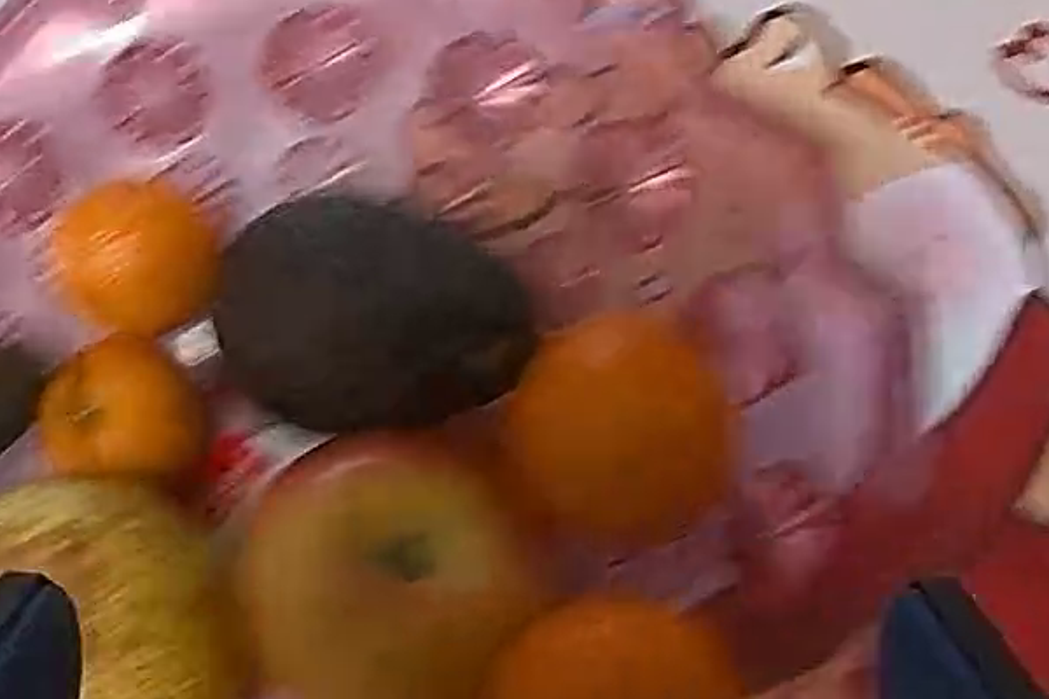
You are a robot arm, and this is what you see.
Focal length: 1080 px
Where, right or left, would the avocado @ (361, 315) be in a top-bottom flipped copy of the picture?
left
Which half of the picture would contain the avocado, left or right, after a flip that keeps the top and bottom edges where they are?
right
